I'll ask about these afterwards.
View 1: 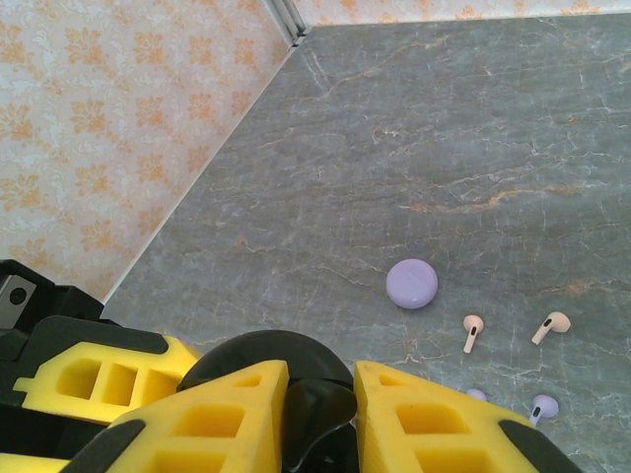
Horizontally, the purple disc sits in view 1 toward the right.
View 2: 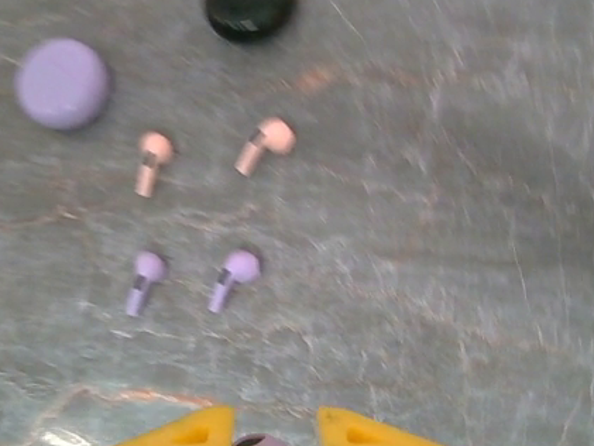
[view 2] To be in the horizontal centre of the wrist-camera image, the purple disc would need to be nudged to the right.
